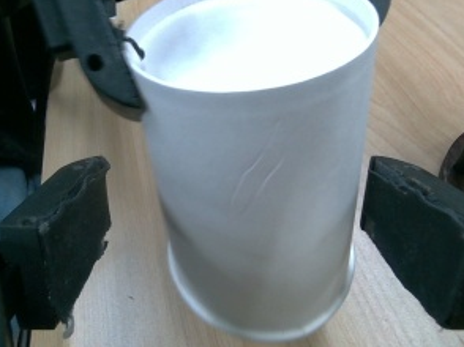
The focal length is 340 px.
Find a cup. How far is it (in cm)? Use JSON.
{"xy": [261, 149], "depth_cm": 7.0}
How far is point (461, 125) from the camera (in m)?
0.212
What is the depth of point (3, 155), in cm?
29.2
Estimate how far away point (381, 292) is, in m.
0.165
